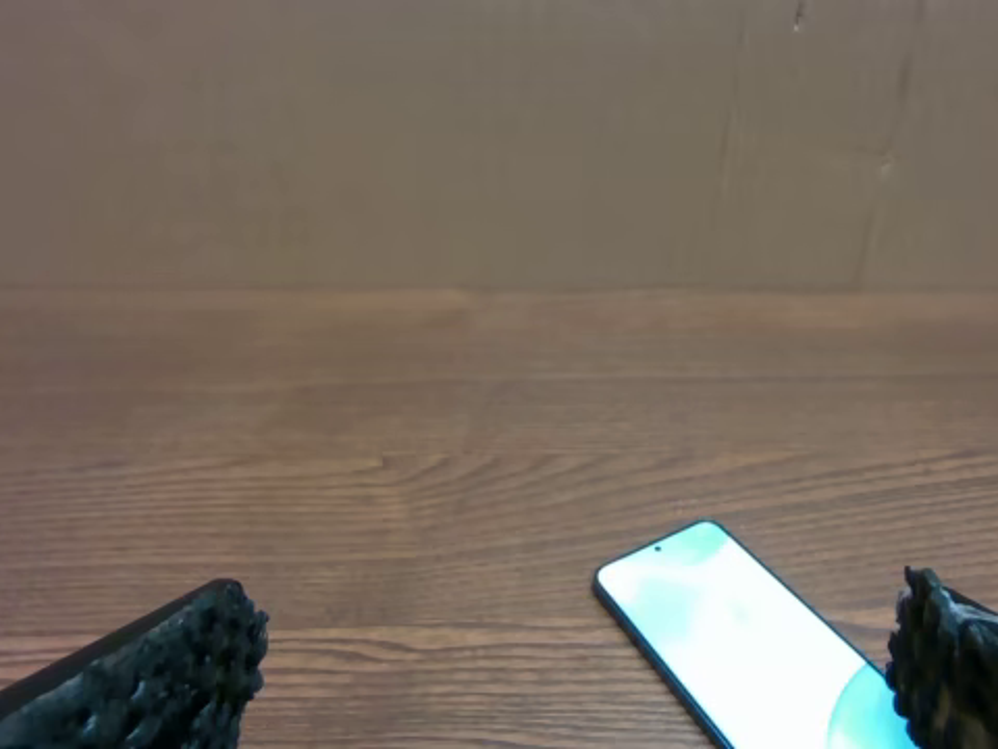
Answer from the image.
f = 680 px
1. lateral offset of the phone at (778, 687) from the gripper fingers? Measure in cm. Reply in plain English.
Measured sideways from the fingers, the position of the phone at (778, 687) is 7.8 cm right.
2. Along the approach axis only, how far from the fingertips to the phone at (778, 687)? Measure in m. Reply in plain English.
The gripper's remaining advance to be level with the phone at (778, 687) is 0.115 m.
